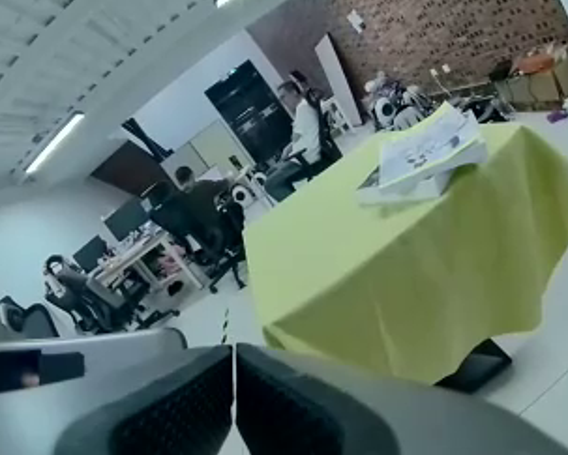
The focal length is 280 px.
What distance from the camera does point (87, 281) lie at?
214.3 cm

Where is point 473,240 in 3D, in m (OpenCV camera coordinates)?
(0.343, 0.026, 0.484)

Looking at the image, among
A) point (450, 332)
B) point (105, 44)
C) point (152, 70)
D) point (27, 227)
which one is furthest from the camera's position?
point (152, 70)

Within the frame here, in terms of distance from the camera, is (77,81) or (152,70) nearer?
(77,81)

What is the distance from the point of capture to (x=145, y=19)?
2.625m

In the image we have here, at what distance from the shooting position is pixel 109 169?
17.686 feet

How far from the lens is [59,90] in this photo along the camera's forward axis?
2554mm

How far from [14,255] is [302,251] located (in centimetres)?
394.1

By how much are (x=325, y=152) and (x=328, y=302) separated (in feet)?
8.035

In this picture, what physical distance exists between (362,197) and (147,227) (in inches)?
127.35

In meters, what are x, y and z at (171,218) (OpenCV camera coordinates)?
(-0.997, -0.078, 2.394)

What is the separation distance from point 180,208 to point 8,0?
219.6 cm

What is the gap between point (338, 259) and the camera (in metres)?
0.500

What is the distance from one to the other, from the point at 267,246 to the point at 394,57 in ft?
13.249

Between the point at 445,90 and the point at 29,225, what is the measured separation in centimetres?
588.2

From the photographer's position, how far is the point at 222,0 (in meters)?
2.662

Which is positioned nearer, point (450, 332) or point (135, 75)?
point (450, 332)

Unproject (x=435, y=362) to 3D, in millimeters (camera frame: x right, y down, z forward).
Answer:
(322, 279, 550)

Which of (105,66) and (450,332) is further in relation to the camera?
(105,66)

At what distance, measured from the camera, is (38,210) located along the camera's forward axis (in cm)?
340.9

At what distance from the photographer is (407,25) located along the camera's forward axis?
9.561 ft

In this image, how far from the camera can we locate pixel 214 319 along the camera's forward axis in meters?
2.246

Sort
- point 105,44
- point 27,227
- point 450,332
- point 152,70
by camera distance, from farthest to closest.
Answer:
1. point 152,70
2. point 27,227
3. point 105,44
4. point 450,332
